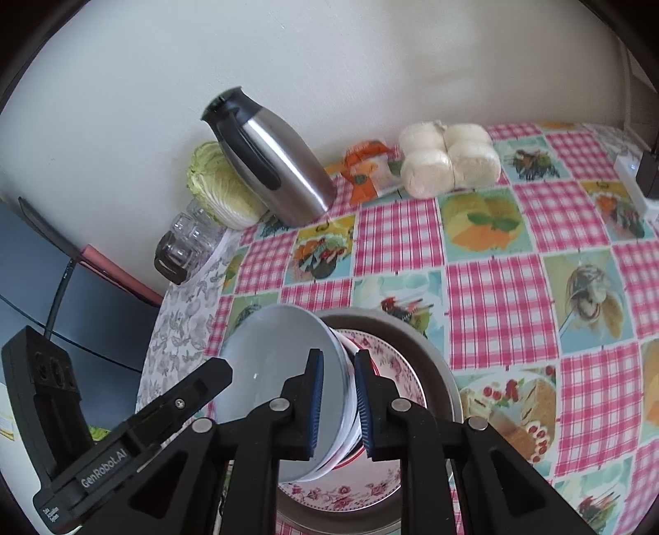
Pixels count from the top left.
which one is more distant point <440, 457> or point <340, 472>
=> point <340, 472>
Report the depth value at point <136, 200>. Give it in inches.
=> 26.7 inches
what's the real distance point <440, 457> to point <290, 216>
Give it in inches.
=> 17.5 inches
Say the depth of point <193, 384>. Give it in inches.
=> 4.6 inches
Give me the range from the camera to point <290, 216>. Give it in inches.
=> 17.5 inches
